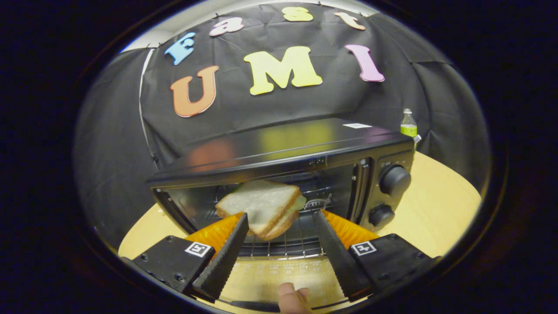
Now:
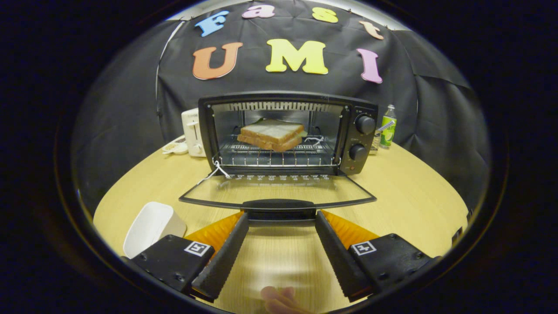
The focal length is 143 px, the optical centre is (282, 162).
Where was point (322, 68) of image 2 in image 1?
[314, 77]
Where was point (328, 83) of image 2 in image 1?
[325, 95]
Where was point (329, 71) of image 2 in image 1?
[323, 80]
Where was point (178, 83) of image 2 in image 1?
[165, 123]
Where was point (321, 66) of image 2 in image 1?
[313, 75]
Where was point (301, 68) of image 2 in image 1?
[291, 82]
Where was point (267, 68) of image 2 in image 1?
[251, 91]
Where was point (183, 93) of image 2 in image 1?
[171, 136]
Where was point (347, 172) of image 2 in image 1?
hidden
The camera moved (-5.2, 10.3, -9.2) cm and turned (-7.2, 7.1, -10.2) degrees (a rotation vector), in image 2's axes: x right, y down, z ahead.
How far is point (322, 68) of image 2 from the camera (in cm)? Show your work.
In image 1: (314, 77)
Lens distortion: too large to triangulate
Estimated depth ≈ 58.4 cm
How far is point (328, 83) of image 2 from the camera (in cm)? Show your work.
In image 1: (325, 95)
Lens distortion: too large to triangulate
Estimated depth ≈ 61.6 cm
